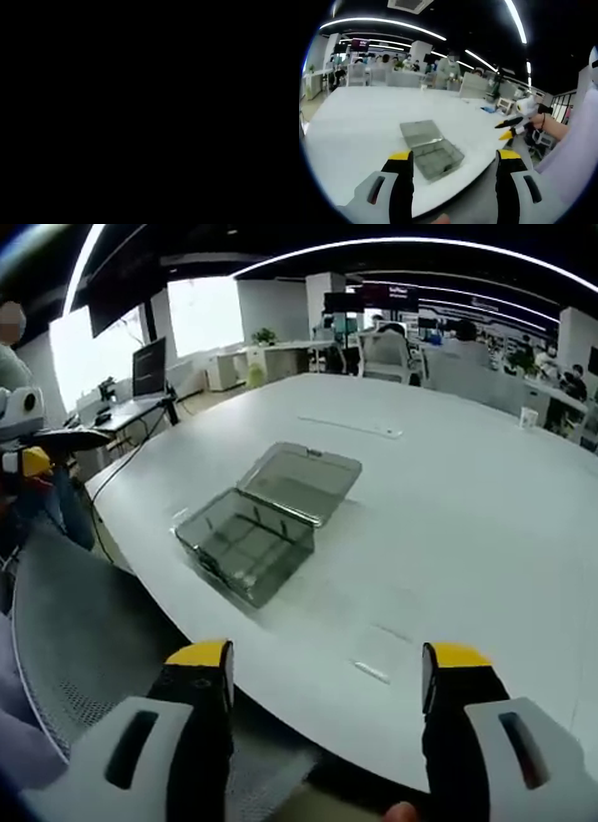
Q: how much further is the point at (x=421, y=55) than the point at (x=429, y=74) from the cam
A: 156cm
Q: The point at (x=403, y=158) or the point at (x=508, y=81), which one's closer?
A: the point at (x=403, y=158)
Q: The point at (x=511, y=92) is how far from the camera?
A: 498cm
